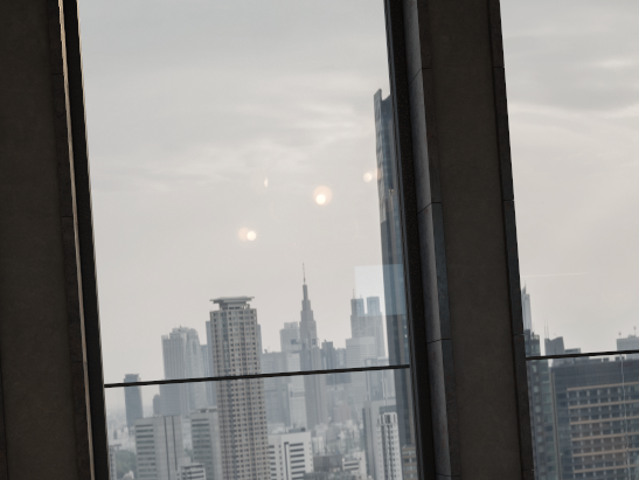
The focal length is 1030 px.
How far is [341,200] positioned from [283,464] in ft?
4.08

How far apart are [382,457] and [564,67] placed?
2071mm

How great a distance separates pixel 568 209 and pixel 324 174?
119 centimetres

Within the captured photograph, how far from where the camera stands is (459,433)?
14.7 feet

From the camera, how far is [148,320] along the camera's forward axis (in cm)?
461

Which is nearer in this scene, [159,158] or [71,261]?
[71,261]

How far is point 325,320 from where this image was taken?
474cm

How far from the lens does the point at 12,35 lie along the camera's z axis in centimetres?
447

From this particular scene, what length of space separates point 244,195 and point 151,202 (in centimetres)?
42

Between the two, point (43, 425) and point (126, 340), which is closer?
point (43, 425)

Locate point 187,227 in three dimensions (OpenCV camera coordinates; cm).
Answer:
(-59, -5, 471)

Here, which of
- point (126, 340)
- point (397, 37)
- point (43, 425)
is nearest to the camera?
point (43, 425)

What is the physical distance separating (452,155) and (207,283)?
4.05ft

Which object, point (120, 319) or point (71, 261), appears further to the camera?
point (120, 319)

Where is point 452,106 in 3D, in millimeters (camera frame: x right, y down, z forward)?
(592, -583, 4712)

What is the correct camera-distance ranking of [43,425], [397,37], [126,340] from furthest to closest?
1. [397,37]
2. [126,340]
3. [43,425]

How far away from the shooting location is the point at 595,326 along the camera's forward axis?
4.93m

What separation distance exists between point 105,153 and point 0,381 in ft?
3.75

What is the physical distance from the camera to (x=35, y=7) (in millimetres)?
4501

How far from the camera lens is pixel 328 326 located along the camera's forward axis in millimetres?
4733

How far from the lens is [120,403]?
4531 mm

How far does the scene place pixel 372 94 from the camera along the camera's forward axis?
4949 millimetres

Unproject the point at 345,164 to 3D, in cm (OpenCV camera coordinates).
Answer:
(12, -34, 487)
